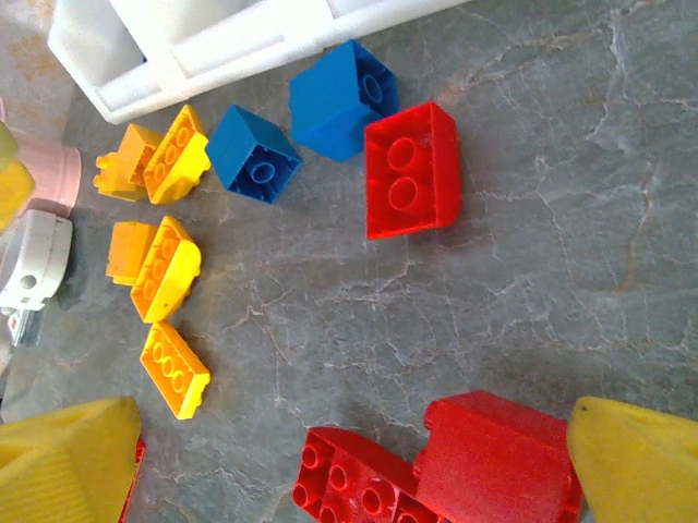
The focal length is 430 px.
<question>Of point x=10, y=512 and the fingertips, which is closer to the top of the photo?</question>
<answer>the fingertips</answer>
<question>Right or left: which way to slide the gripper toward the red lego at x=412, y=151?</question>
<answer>right</answer>
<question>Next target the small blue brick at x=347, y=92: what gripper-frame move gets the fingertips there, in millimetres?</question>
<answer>3 millimeters left / 58 millimeters up / 116 millimeters forward</answer>
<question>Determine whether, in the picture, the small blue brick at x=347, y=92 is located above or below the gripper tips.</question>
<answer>above</answer>
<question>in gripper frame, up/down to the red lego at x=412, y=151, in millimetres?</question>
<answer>37 millimeters up</answer>
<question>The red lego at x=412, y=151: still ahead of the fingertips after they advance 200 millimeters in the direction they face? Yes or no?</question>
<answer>no</answer>
